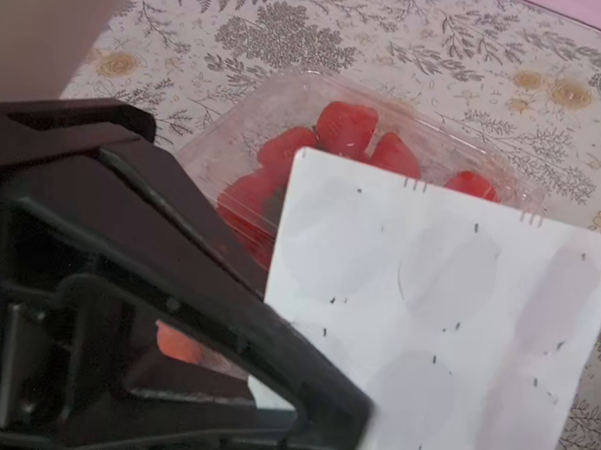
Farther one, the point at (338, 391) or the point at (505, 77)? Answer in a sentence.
From the camera's viewpoint, the farther of the point at (338, 391) and the point at (505, 77) is the point at (505, 77).
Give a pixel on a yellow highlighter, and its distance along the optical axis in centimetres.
I'd need a view that shows the yellow highlighter, and this one doesn't.
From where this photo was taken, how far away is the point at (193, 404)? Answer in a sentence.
In this image, the depth of the point at (193, 404) is roughly 11.8 cm.
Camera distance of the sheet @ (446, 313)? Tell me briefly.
The depth of the sheet @ (446, 313) is 10.1 cm.
